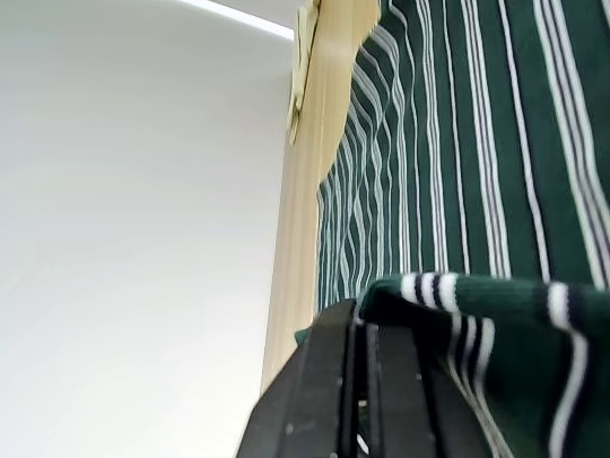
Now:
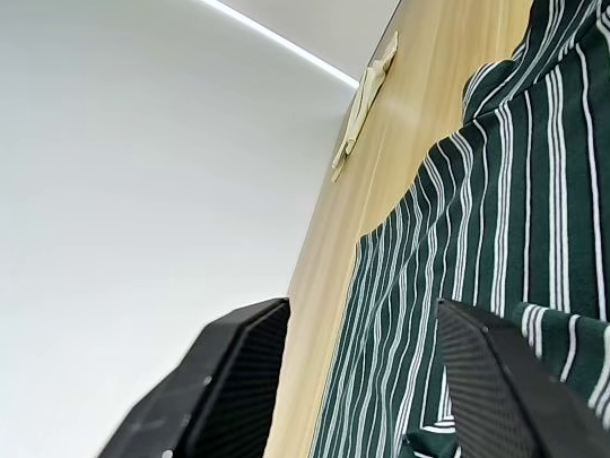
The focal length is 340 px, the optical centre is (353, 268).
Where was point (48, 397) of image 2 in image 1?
[68, 414]
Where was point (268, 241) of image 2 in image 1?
[246, 220]
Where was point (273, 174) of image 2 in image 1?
[235, 151]
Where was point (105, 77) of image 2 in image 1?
[38, 89]
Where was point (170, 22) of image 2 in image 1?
[89, 16]
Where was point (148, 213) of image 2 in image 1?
[118, 217]
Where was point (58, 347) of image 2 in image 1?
[65, 366]
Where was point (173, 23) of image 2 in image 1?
[93, 16]
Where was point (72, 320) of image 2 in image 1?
[72, 337]
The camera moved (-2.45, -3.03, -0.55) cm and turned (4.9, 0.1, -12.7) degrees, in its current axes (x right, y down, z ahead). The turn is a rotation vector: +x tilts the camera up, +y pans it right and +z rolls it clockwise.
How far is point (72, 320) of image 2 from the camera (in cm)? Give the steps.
In image 1: (72, 337)
Lens distortion: small
Corrected for the turn = (72, 337) rotated by (-4.9, -0.1, 12.7) degrees = (56, 303)
Parallax in y = 303 - 320 = -17 px
Pixels from centre = 303 - 268 = 35 px
Depth = (focal length * move down - pixels from centre * move ahead) / parallax = (340 * (-3.03) - 35 * (-0.55)) / (-17) = (-1030.2 - (-19.25)) / (-17) = -1010.95 / (-17) = 59.5 cm
